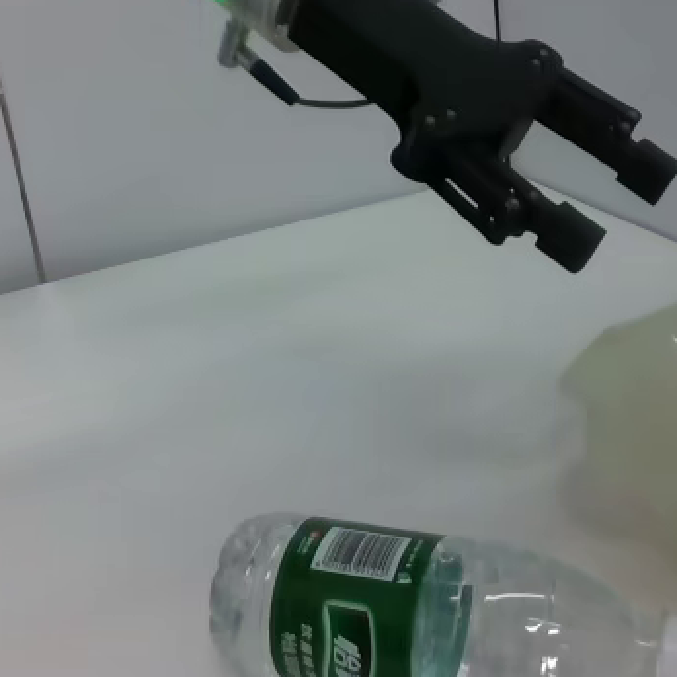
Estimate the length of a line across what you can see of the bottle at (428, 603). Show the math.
Physical size: about 14.9 cm
Endpoints: (211, 603), (625, 603)
Size in pixels = 625 - 211 = 414 px
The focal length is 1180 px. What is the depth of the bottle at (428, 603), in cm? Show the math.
Depth = focal length * physical size / size in pixels = 1180 * 14.9 / 414 = 42.5 cm
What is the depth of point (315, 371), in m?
0.705
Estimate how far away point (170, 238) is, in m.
0.946
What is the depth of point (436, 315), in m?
0.762
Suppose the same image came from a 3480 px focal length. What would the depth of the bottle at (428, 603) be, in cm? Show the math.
Depth = focal length * physical size / size in pixels = 3480 * 14.9 / 414 = 125.2 cm
